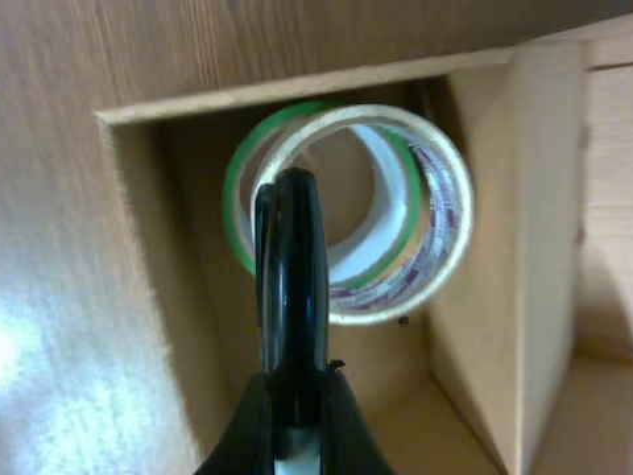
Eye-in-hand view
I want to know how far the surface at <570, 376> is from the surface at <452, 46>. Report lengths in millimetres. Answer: 211mm
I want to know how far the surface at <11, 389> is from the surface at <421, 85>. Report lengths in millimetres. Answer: 292mm
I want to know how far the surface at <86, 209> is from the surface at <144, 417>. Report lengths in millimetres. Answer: 137mm
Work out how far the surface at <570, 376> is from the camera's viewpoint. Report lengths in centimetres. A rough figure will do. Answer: 27cm
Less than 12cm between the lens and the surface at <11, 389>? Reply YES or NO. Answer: NO
